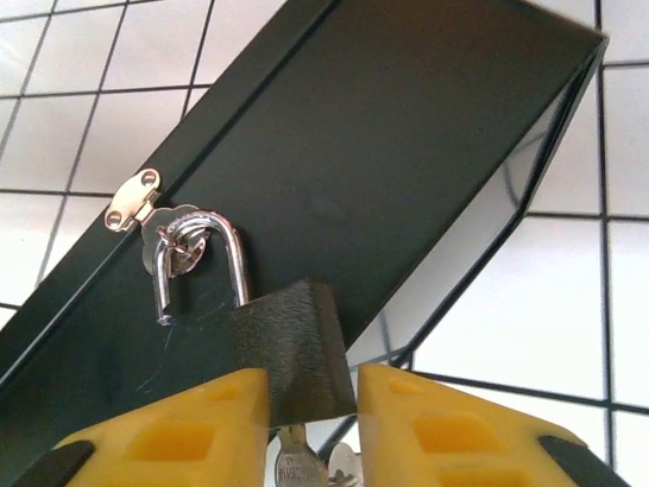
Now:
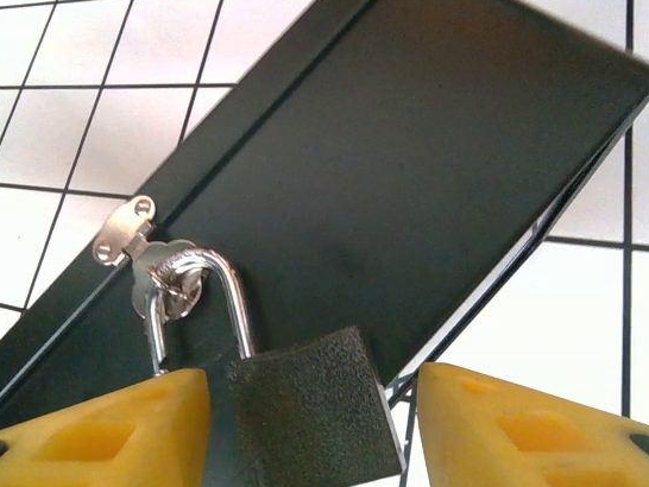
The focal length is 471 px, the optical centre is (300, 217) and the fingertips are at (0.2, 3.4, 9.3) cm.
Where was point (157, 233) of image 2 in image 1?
[162, 201]
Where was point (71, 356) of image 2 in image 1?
[89, 314]
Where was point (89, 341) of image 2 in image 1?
[104, 299]
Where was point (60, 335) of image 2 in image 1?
[79, 294]
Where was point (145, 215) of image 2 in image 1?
[151, 185]
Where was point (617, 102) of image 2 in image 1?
[568, 60]
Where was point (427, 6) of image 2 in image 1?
out of view
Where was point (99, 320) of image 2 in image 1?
[112, 279]
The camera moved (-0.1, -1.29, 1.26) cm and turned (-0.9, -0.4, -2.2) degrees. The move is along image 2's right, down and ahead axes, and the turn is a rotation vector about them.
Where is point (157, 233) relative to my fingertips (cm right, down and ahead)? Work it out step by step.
Same point in image 1: (162, 201)
Lens distortion: small
Without the rotation = (162, 201) rotated by (0.9, 0.4, 2.2) degrees = (166, 188)
Parallax in y = 188 - 233 = -45 px
Pixels from centre = 188 - 217 = -29 px
Depth = (focal length * move down - pixels from centre * move ahead) / parallax = (471 * (-1.29) - (-29) * 1.26) / (-45) = (-607.59 - (-36.54)) / (-45) = -571.05 / (-45) = 12.7 cm
Right of the camera = (x - centre x) * depth / focal length = (157 - 300) * 12.7 / 471 = -3.9 cm
Down from the camera = (y - centre y) * depth / focal length = (233 - 217) * 12.7 / 471 = 0.4 cm
From the fingertips = (right, down, depth) - fingertips = (-3.9, 0.4, 12.7) - (0.2, 3.4, 9.3) = (-4.1, -3.0, 3.4) cm
Between the fingers? no
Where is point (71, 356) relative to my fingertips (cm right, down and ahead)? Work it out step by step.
Same point in image 1: (89, 314)
Lens distortion: small
Without the rotation = (89, 314) rotated by (0.9, 0.4, 2.2) degrees = (90, 298)
Parallax in y = 298 - 356 = -58 px
Pixels from centre = 298 - 217 = 81 px
Depth = (focal length * move down - pixels from centre * move ahead) / parallax = (471 * (-1.29) - 81 * 1.26) / (-58) = (-607.59 - 102.06) / (-58) = -709.65 / (-58) = 12.2 cm
Right of the camera = (x - centre x) * depth / focal length = (71 - 300) * 12.2 / 471 = -5.9 cm
Down from the camera = (y - centre y) * depth / focal length = (356 - 217) * 12.2 / 471 = 3.6 cm
From the fingertips = (right, down, depth) - fingertips = (-5.9, 3.6, 12.2) - (0.2, 3.4, 9.3) = (-6.1, 0.2, 2.9) cm
Between the fingers? no
